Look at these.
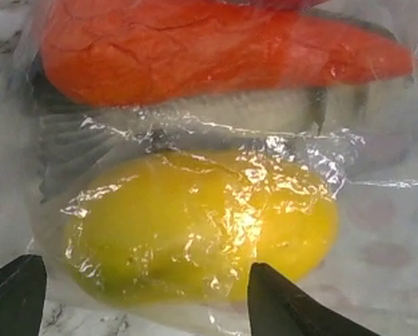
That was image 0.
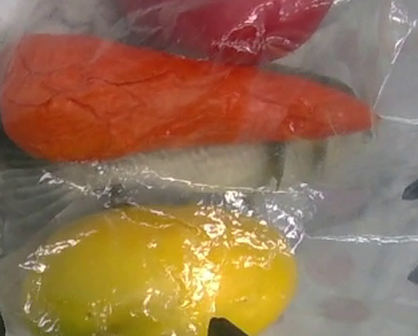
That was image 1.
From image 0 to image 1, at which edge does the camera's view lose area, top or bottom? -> bottom
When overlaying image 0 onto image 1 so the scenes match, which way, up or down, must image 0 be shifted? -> down
